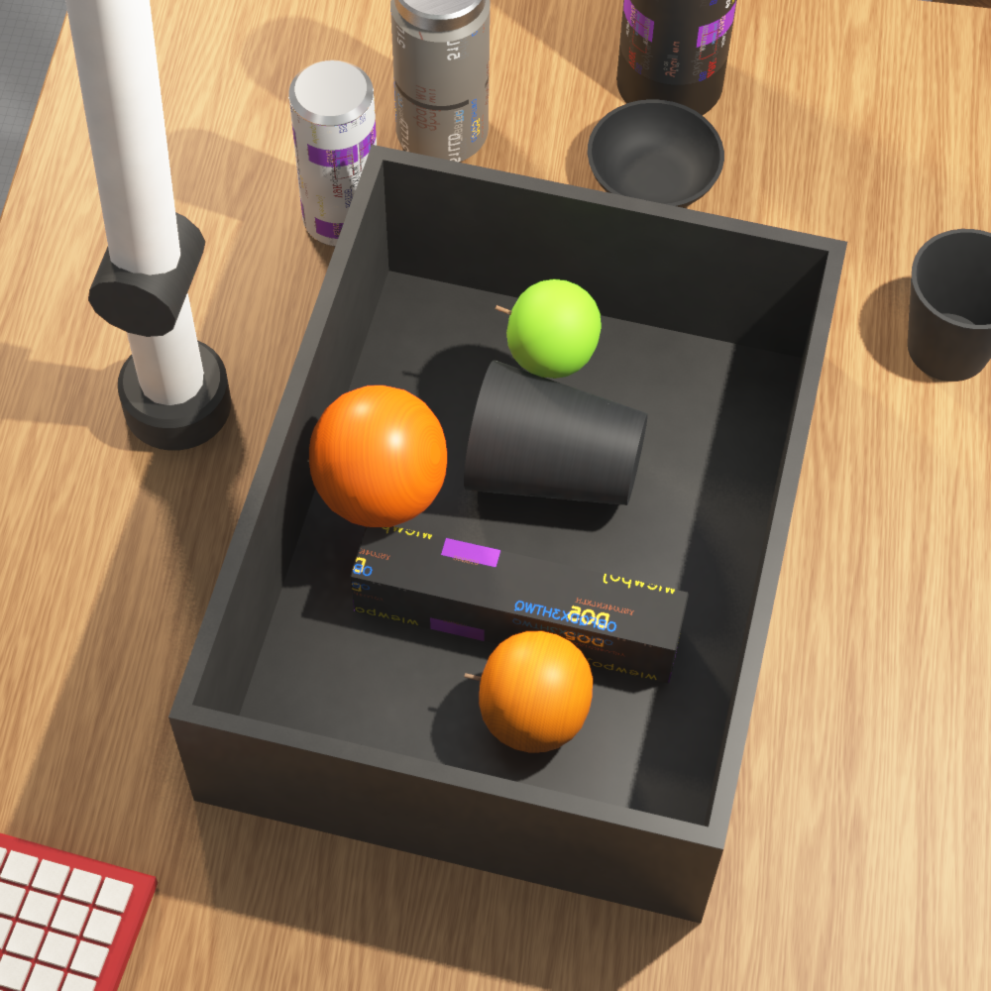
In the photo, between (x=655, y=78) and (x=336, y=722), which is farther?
(x=655, y=78)

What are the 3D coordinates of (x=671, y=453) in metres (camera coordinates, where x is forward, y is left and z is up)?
(1.332, -0.112, 0.027)

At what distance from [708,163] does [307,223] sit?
0.277 m

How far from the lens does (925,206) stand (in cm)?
143.5

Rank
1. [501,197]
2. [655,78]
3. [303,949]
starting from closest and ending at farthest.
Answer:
1. [303,949]
2. [501,197]
3. [655,78]

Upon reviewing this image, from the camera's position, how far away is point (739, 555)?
1.296 metres

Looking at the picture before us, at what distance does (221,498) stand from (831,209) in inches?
18.27

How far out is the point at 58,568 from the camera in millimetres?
1289

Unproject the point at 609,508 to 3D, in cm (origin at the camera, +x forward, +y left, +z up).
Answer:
(131.1, -7.2, -0.8)

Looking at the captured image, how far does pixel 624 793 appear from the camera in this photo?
1217 mm

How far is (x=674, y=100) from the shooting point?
1449mm

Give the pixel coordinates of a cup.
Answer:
[551,440]

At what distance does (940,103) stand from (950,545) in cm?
35.7

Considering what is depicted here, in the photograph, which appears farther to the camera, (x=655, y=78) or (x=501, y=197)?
(x=655, y=78)

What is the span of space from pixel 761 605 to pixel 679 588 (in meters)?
0.140

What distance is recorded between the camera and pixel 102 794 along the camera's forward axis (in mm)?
1216

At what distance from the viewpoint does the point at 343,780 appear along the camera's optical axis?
44.36 inches

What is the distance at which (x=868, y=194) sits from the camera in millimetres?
1440
